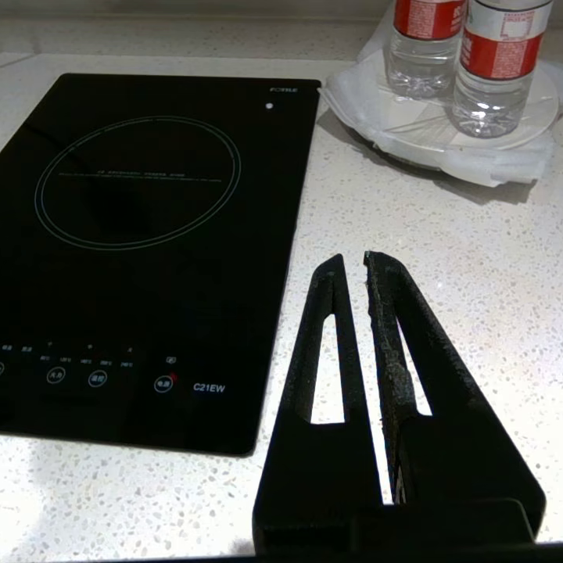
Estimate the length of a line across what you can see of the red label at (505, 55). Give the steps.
Actual size ≈ 5.9 cm
Endpoints: (460, 53), (536, 58)
Size in the image = √((536 - 460)² + (58 - 53)²) = 76 px
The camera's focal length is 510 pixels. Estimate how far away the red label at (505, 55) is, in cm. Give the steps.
Depth = focal length · actual size / size in the image = 510 · 5.9 / 76 = 39.6 cm
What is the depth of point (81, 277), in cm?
40.0
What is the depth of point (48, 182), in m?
0.473
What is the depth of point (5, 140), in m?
0.519
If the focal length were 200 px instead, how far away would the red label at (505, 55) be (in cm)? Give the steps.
Depth = focal length · actual size / size in the image = 200 · 5.9 / 76 = 15.5 cm
